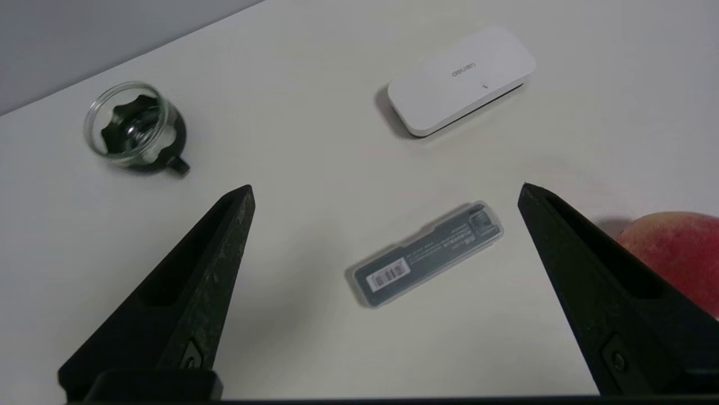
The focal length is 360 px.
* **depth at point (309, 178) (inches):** 13.5
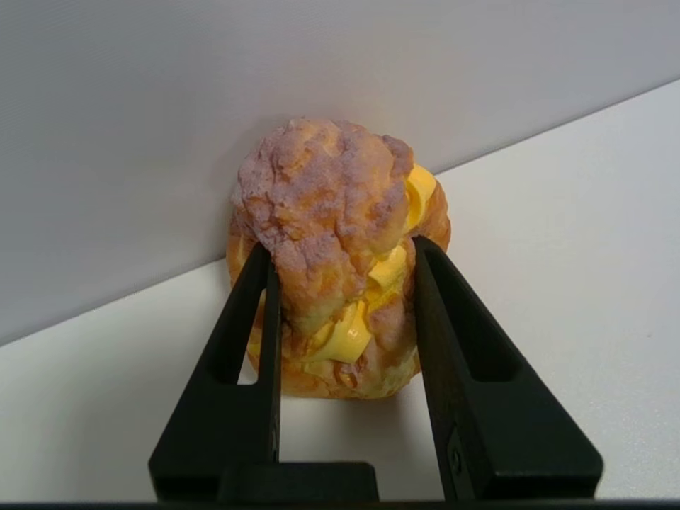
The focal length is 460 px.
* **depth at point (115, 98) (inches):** 4.2
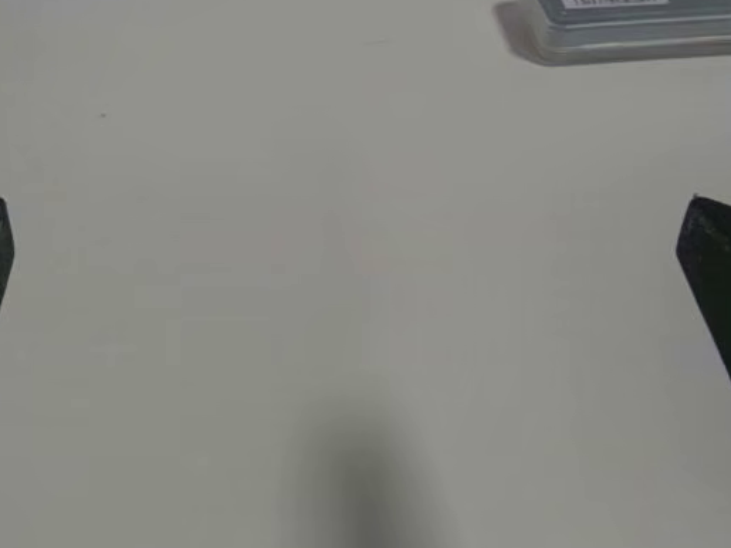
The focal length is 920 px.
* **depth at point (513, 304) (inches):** 9.2
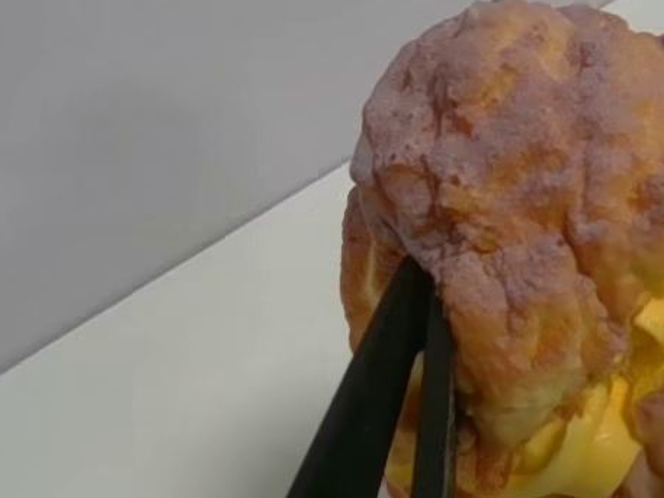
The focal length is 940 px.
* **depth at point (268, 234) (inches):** 13.1
